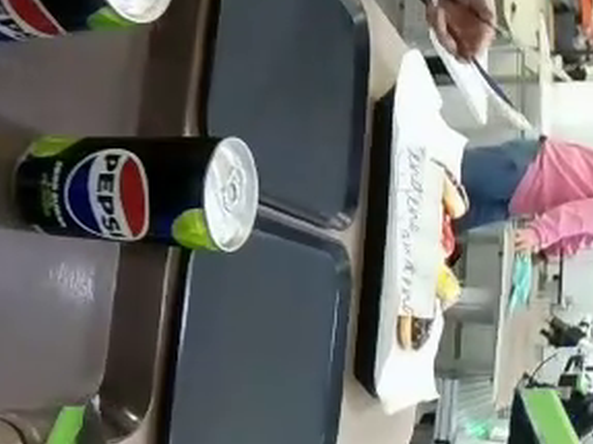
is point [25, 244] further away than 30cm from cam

Yes.

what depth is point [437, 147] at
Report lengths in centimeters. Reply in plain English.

It's roughly 107.7cm from the lens.

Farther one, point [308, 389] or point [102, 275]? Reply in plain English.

I think point [308, 389].

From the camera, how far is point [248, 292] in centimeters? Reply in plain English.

About 62.0cm.

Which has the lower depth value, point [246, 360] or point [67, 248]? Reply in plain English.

Point [67, 248], I think.

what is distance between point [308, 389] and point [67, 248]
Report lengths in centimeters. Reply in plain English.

That's roughly 40.8cm.

